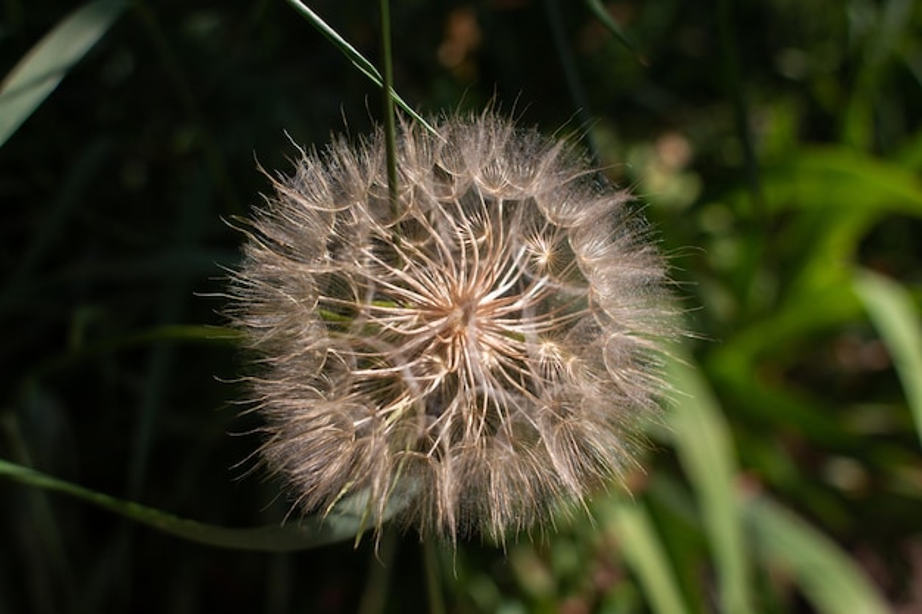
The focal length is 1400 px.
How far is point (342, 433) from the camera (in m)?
0.25
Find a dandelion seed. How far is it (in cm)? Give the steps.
Pixel: (452, 326)
Endpoints: (231, 308), (656, 348)
Apparent span = sqrt((656 - 231)^2 + (348 - 308)^2) = 427 px
True span: about 7.8 cm
Distance from the camera = focal length * true span / apparent span = 1400 * 7.8 / 427 = 25.6 cm
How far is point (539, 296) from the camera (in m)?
0.27
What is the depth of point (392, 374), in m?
0.25
